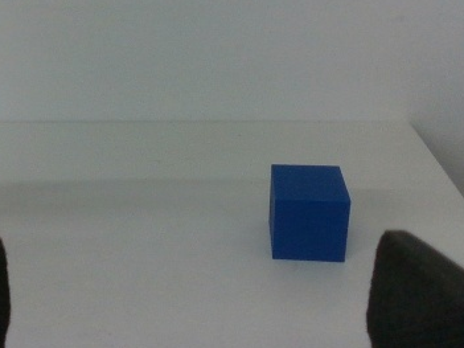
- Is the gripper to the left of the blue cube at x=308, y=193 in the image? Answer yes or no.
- yes
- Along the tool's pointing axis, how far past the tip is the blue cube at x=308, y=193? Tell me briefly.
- About 27.3 cm along the axis.
